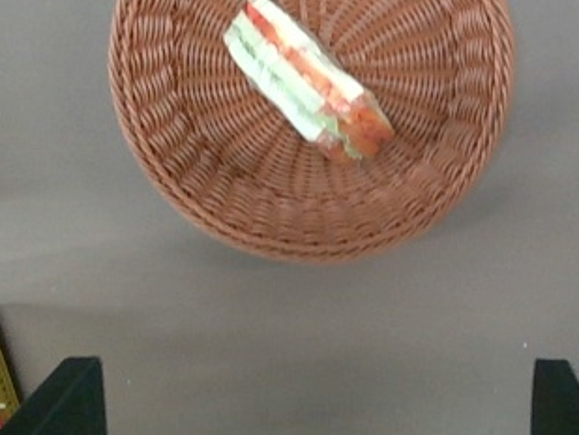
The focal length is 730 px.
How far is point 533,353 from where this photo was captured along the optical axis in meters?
0.63

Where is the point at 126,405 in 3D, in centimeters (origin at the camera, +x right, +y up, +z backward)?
(-14.2, -16.5, -69.0)

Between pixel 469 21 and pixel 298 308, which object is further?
pixel 298 308

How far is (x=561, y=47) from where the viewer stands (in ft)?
1.79

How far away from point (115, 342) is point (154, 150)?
20.1 centimetres

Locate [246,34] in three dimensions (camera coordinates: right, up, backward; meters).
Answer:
(-0.030, 0.129, -0.511)

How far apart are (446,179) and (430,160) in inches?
1.03

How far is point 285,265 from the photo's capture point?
630mm

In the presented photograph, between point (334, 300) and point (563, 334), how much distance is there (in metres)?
0.20

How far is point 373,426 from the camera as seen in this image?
67.1cm

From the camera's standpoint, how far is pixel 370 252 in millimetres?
559

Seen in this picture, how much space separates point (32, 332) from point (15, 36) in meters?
0.26

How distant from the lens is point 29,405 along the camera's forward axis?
13.7 centimetres

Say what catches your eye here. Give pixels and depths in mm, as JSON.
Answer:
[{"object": "basket", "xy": [178, 119], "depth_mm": 579}]

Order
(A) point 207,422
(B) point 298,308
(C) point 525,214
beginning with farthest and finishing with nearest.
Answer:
1. (A) point 207,422
2. (B) point 298,308
3. (C) point 525,214

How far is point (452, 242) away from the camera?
1.993 ft

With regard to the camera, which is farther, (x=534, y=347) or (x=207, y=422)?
(x=207, y=422)

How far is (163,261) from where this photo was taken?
0.64m
